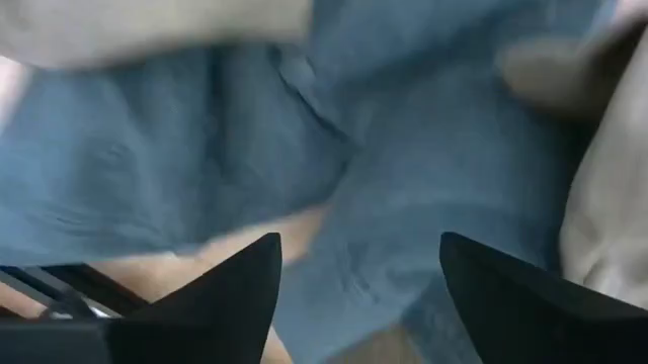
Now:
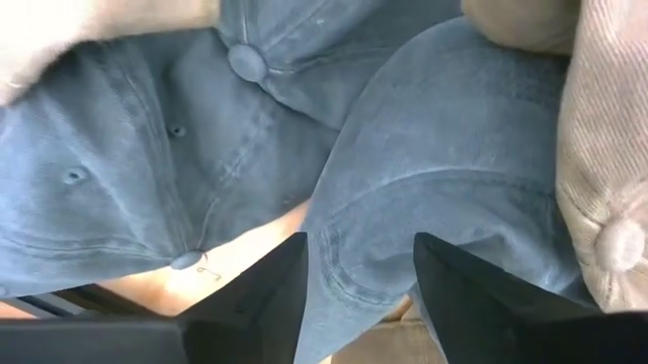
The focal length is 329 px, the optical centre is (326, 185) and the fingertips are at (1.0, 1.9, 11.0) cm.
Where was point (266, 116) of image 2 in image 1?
[299, 121]
